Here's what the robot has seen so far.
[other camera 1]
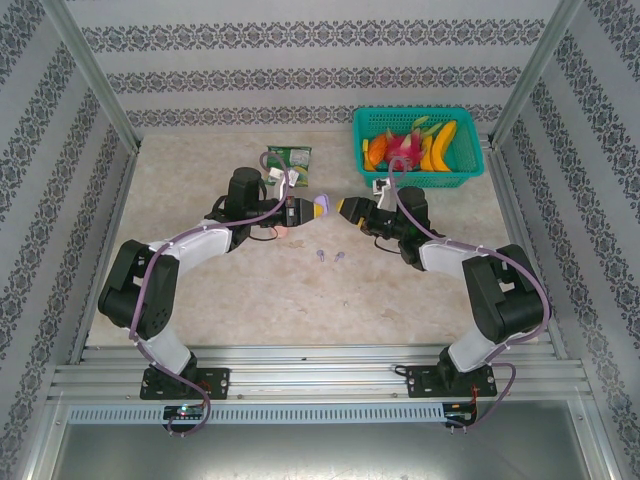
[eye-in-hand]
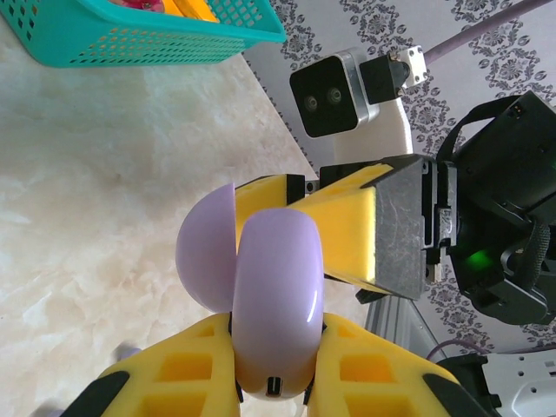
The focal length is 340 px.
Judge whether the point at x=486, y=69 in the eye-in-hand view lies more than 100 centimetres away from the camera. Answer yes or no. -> no
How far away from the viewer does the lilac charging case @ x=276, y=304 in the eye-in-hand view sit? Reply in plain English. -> 6.8 centimetres from the camera.
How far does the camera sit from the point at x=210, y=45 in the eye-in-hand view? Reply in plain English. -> Roughly 39.5 centimetres.
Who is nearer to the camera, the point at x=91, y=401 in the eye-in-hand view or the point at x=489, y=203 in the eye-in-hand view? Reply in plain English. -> The point at x=91, y=401 in the eye-in-hand view.
